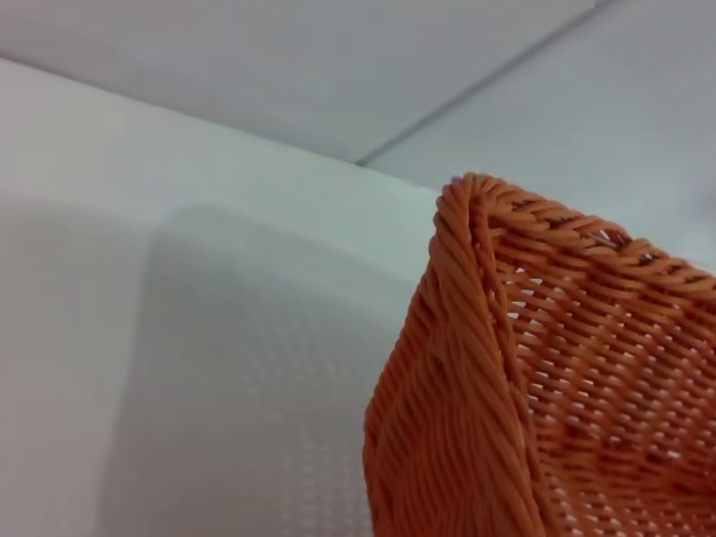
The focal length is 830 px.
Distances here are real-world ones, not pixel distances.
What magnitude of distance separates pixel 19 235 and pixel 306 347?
5.02 inches

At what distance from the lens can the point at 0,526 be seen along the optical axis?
225mm

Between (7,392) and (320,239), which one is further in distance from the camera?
(320,239)

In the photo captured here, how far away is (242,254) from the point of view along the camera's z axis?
347 mm

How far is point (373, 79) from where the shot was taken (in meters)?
0.38

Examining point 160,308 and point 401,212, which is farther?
point 401,212

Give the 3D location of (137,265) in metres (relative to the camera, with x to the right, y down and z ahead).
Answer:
(-0.081, -0.001, 0.302)

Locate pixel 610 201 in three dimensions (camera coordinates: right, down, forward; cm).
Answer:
(17.8, -4.8, 59.9)

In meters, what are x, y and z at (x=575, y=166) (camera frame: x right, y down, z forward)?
(0.136, -0.065, 0.530)

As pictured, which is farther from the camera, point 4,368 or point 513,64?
point 513,64

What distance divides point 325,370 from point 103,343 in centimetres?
10.6

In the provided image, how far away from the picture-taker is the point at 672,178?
1.929ft

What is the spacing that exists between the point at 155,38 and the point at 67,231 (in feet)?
0.28

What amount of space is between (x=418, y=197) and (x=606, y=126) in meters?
0.12

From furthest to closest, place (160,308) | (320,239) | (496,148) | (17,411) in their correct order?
(496,148) → (320,239) → (160,308) → (17,411)

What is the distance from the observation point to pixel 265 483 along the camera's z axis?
0.30m

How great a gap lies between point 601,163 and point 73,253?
36.1 centimetres

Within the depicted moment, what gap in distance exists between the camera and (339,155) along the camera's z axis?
0.44 metres

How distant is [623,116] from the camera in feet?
1.59

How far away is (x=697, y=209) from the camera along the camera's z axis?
664 mm

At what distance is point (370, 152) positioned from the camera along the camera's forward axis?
1.460 ft

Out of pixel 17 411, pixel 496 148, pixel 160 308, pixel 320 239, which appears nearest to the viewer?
pixel 17 411

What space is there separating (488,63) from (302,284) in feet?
0.45
